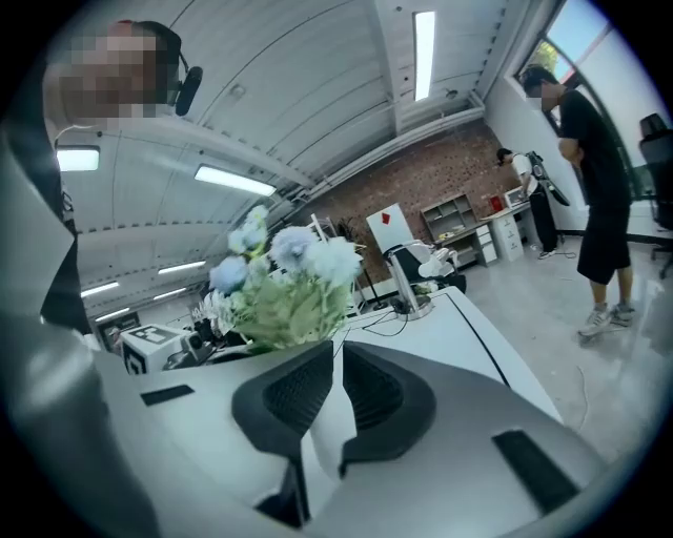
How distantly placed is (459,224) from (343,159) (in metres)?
2.47

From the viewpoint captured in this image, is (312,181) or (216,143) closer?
(216,143)

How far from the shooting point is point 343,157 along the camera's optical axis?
2719mm

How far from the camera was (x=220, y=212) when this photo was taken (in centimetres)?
255.2

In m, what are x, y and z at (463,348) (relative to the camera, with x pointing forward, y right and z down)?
(0.279, 0.282, 0.186)

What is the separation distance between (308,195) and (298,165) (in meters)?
0.68

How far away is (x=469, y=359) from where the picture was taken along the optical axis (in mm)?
241

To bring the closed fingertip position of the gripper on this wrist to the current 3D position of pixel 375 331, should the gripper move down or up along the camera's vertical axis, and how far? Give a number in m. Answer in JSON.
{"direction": "down", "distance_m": 0.191}

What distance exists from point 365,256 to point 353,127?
2.26 m

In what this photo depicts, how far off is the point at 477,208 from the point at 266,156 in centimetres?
351.5

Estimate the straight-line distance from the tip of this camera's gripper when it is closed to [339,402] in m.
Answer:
0.31

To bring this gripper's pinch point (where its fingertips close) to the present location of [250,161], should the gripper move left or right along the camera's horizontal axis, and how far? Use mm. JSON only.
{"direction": "left", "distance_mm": 1106}

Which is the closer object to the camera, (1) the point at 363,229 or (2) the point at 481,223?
(2) the point at 481,223

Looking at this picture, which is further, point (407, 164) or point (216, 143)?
point (407, 164)

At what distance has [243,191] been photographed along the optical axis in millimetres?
2366

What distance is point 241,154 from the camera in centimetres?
148.6

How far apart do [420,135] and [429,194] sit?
1.07 metres

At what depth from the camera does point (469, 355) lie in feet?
0.82

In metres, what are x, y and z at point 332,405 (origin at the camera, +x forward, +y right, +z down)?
(0.284, -0.011, 0.308)

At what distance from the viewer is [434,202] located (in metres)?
2.45

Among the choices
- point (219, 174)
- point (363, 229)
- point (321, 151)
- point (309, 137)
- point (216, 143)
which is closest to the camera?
point (216, 143)

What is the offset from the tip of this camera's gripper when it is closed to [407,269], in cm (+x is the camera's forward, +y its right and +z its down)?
(138.5, 69.2, -1.7)

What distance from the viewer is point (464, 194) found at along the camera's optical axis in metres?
2.17

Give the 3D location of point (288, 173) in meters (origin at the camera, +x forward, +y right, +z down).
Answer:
(2.310, -0.801, -1.497)

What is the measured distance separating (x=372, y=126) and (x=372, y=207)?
142.5 centimetres

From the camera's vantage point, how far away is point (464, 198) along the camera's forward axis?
219.7cm

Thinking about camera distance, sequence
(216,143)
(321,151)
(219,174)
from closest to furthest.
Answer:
(216,143) → (219,174) → (321,151)
